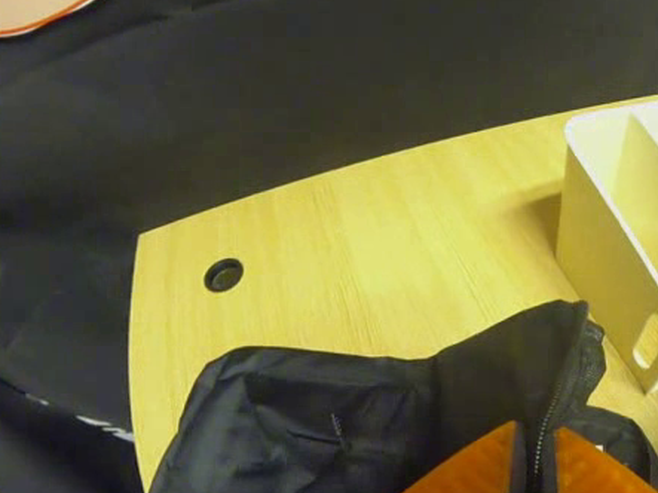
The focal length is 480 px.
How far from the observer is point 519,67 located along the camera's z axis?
56.5 cm

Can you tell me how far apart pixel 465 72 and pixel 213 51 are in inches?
12.75

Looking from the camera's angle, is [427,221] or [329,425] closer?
[329,425]

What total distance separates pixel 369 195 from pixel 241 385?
34.9 cm

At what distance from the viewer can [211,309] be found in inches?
22.70

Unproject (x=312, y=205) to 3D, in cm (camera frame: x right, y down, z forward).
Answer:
(-2.4, -6.3, 65.9)

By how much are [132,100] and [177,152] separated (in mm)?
107

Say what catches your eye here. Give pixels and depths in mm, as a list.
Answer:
- tabletop (376, 224): 603 mm
- bag (317, 432): 362 mm

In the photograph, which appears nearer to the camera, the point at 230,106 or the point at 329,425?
the point at 329,425

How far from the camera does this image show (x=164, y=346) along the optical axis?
1.831 feet

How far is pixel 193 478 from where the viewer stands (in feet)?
1.147

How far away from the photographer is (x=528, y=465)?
0.363 ft

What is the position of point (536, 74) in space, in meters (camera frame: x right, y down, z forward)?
(0.273, -0.280, 0.580)

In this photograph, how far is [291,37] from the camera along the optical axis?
495 millimetres

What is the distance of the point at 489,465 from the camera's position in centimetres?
11.0

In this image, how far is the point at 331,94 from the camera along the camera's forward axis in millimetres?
573

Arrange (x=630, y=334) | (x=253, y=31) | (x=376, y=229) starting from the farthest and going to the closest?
(x=376, y=229)
(x=253, y=31)
(x=630, y=334)

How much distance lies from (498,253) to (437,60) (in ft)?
0.939
